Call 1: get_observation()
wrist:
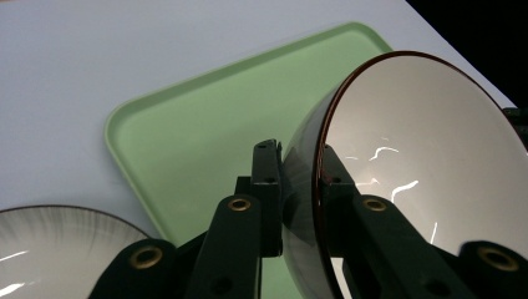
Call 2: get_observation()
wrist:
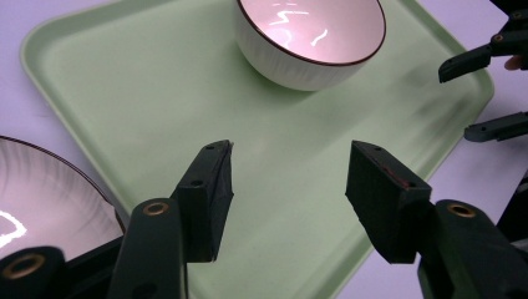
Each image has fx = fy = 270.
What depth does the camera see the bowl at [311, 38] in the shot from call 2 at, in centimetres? approx. 23.9 centimetres
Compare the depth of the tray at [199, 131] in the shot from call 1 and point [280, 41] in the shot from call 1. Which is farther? point [280, 41] in the shot from call 1
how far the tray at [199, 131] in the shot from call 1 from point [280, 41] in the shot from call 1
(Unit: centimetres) approx. 17.1 centimetres
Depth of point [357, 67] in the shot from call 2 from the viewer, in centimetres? approx. 18.5 centimetres
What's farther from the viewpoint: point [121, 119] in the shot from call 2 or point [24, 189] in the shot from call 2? point [121, 119] in the shot from call 2
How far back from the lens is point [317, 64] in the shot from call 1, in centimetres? approx. 34.0 centimetres
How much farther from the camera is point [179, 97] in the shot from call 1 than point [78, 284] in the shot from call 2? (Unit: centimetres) 19.7 centimetres
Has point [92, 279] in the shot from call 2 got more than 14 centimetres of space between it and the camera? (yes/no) no
